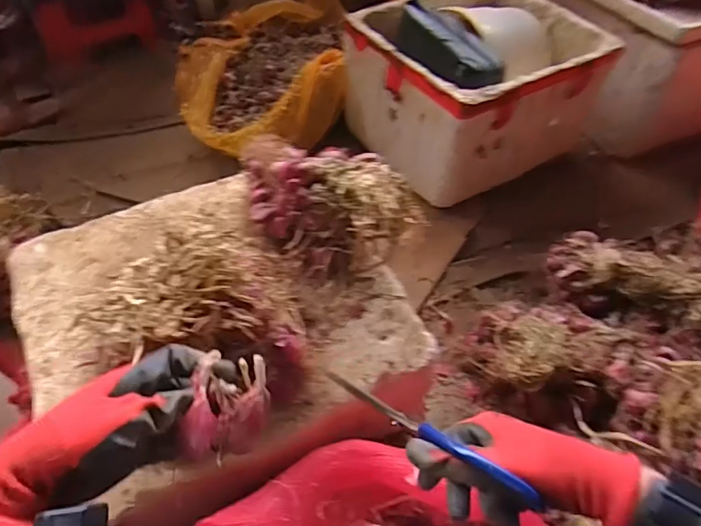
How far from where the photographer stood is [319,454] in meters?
0.508

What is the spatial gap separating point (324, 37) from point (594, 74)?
0.732 meters

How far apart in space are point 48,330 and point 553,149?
1.190m

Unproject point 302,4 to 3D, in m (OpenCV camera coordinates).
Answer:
(-0.143, -0.771, 1.471)

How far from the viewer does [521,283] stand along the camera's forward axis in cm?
107.6

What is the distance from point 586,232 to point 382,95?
1.756 feet

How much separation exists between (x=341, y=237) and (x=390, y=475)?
0.904ft

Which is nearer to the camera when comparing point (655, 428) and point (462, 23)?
point (655, 428)

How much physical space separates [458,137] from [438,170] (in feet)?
0.318

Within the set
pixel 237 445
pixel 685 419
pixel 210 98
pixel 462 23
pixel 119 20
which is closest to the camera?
pixel 237 445

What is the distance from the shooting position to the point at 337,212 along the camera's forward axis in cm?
59.7

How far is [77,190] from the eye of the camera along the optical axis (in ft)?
3.711

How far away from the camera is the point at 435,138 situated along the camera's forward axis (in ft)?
3.289

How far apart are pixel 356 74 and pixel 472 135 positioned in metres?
0.347

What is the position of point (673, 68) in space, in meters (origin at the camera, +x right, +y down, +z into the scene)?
(0.730, -0.440, 1.122)

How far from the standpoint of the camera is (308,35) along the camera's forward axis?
140.4cm

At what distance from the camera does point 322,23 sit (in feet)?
4.691

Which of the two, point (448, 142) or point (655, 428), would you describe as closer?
point (655, 428)

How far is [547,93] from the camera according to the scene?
3.485 feet

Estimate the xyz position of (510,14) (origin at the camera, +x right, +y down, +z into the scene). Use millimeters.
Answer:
(384, -597, 1189)

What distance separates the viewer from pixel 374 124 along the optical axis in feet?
3.847

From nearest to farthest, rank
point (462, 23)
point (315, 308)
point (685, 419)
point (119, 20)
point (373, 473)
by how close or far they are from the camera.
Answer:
point (373, 473) → point (315, 308) → point (685, 419) → point (462, 23) → point (119, 20)

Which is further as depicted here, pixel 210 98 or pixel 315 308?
pixel 210 98
